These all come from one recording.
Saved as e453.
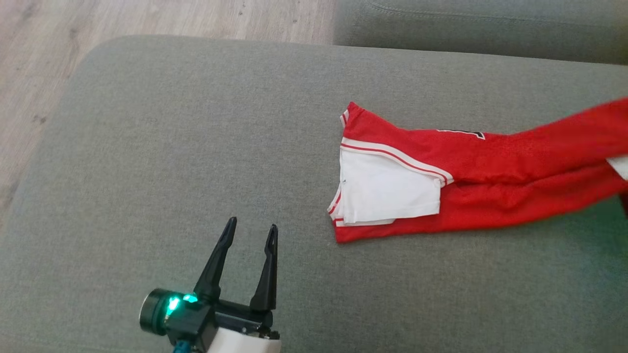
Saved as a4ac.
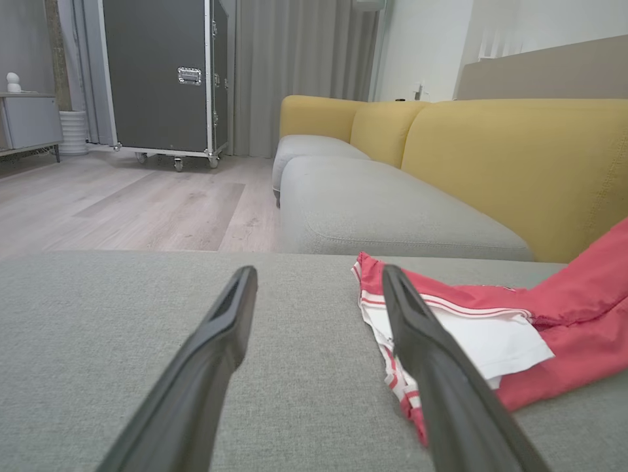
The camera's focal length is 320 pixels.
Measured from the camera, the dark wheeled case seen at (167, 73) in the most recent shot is 88.5 in away.
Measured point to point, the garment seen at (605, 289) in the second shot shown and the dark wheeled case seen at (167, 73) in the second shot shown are 103.3 in apart.
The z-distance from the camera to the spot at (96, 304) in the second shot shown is 11.8 in.
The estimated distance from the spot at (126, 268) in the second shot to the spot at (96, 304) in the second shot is 3.5 in.
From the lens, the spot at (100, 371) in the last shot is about 8.9 in away.
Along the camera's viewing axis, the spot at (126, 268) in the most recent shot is 15.0 in out.
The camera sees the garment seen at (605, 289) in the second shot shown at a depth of 12.5 in.
